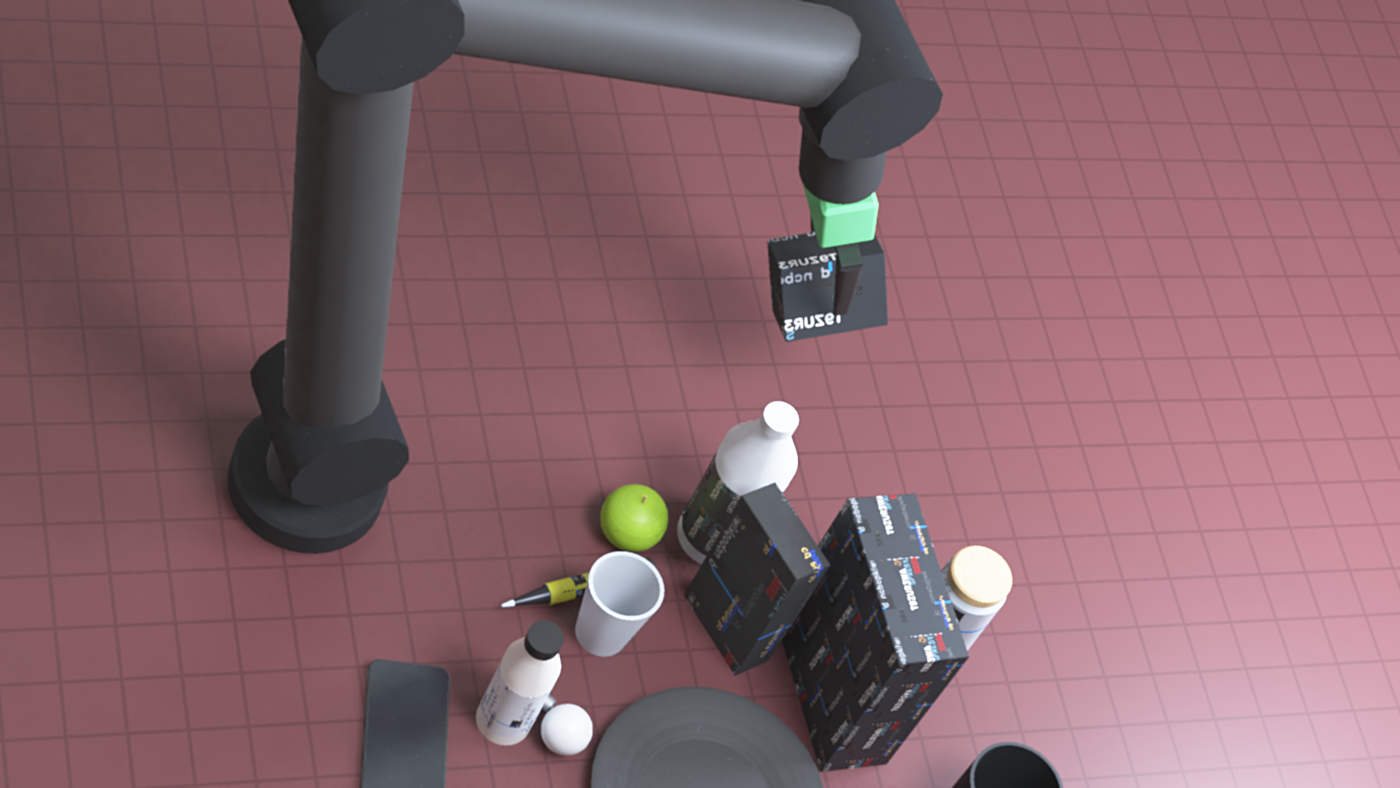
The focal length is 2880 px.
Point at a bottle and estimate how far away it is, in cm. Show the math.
Position in the image: (521, 684)
Opposite edges: (497, 669), (547, 694)
Size in pixels = sqrt((547 - 497)^2 + (694 - 669)^2) = 56 px
Real size: about 4.6 cm
Depth = focal length * real size / size in pixels = 2880 * 4.6 / 56 = 236.6 cm
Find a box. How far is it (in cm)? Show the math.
Position in the image: (815, 288)
Opposite edges: (825, 247), (832, 333)
Size in pixels = sqrt((832 - 825)^2 + (333 - 247)^2) = 86 px
Real size: about 7.8 cm
Depth = focal length * real size / size in pixels = 2880 * 7.8 / 86 = 261.2 cm
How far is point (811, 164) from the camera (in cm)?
233.5
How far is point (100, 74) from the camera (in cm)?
267.2
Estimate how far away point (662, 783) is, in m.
2.431
